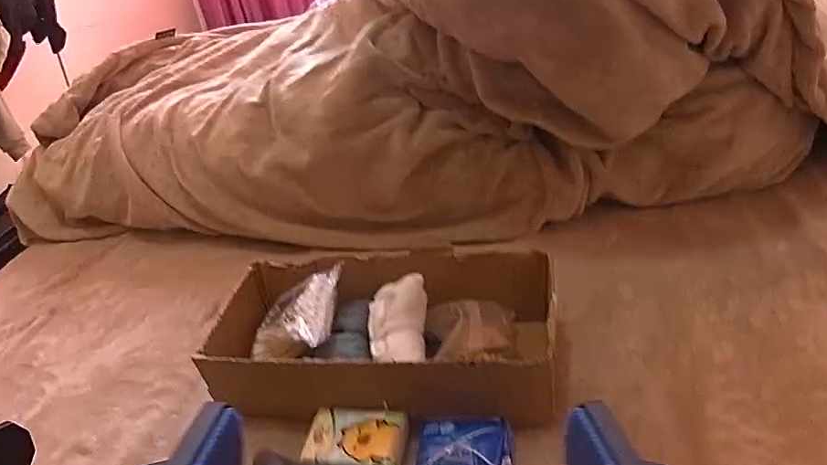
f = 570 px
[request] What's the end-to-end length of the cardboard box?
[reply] Around 26.9 centimetres
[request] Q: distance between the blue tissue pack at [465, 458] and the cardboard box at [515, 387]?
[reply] Around 5.3 centimetres
